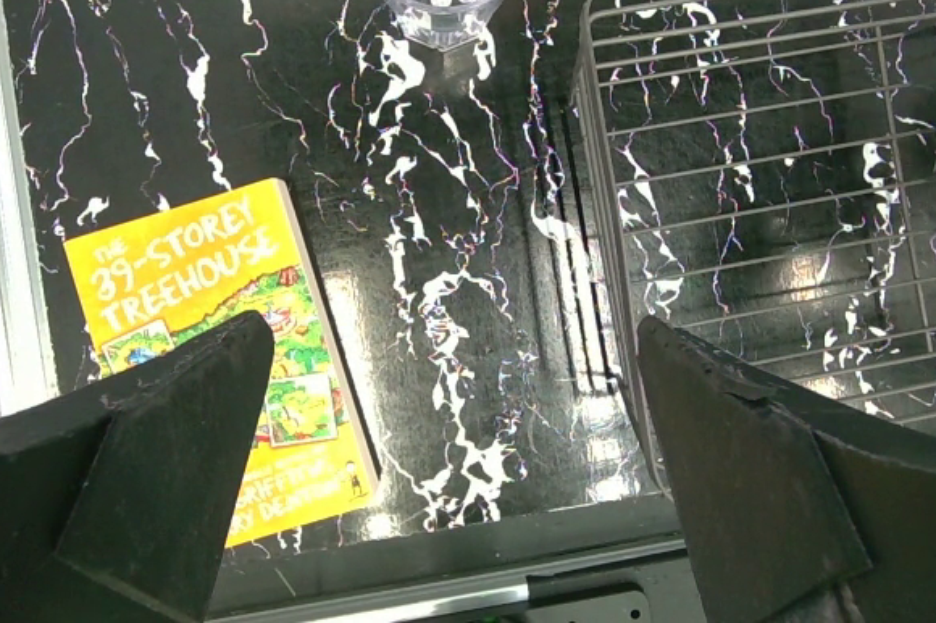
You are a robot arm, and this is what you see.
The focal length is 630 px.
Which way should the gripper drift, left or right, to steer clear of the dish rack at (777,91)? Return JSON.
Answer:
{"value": "left"}
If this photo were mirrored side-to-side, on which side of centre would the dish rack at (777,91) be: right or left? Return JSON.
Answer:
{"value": "left"}
